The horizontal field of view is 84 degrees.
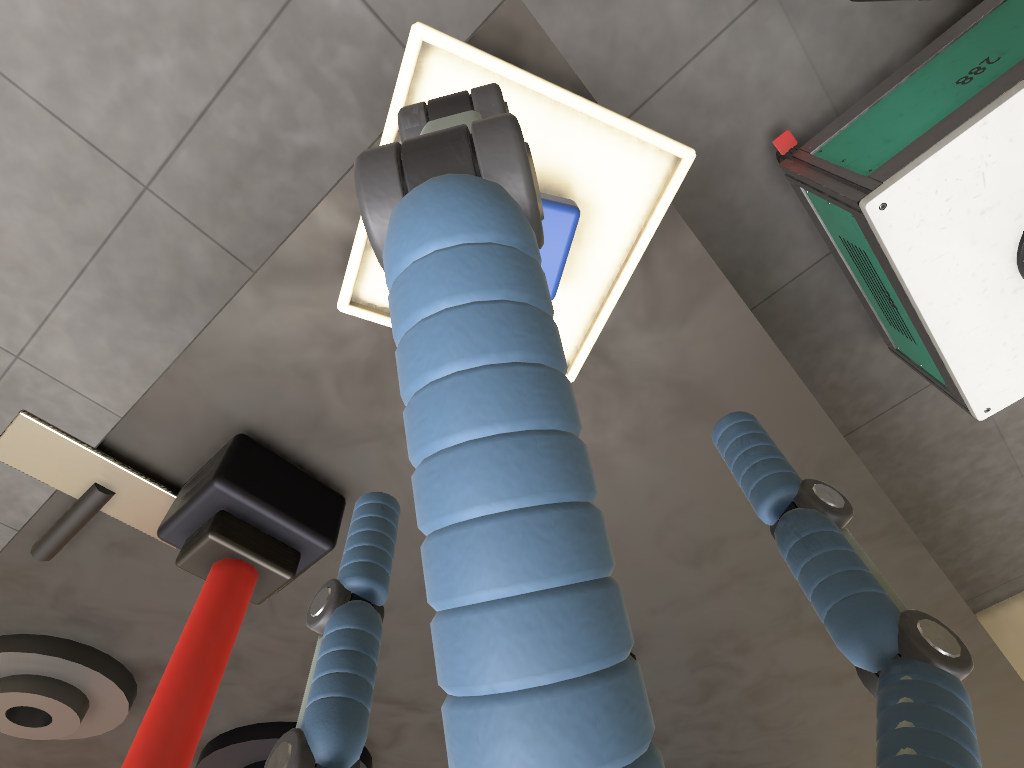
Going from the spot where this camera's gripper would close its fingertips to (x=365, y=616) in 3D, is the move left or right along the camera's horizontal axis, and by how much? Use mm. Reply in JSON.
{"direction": "left", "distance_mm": 46}

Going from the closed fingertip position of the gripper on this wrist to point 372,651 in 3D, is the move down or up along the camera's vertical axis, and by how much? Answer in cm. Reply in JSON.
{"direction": "down", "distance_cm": 7.1}

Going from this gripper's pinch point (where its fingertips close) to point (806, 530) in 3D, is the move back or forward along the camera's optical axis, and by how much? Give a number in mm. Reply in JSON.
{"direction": "back", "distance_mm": 31}

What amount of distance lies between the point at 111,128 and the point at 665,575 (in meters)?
1.111

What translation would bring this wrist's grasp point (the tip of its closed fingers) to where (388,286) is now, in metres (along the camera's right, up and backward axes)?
(-0.018, 0.009, 0.119)

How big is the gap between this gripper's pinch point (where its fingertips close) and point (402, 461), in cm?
24.4

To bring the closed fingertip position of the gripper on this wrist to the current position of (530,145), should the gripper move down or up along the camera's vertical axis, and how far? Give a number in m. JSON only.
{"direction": "up", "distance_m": 0.114}

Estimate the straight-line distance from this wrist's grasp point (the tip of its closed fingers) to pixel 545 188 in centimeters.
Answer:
14.6

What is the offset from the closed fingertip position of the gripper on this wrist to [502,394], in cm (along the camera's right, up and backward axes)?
(-0.6, -0.1, 13.0)

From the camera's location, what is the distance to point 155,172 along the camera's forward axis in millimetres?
1005

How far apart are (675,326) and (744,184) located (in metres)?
0.885

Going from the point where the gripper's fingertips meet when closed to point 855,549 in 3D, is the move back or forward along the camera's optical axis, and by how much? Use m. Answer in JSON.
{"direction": "back", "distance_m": 0.031}

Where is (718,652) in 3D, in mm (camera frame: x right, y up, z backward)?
(203, -264, -560)

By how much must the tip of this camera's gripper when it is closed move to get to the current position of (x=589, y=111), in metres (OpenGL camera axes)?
(0.030, 0.124, -0.084)

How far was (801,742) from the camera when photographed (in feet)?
2.229

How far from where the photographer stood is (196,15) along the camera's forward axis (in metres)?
0.886

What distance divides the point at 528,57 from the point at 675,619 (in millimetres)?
473

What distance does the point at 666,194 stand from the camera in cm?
28.3

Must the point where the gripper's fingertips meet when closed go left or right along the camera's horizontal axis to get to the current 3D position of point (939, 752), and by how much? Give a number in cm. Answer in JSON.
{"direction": "right", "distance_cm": 6.8}

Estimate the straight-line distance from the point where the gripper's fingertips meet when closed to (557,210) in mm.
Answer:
121
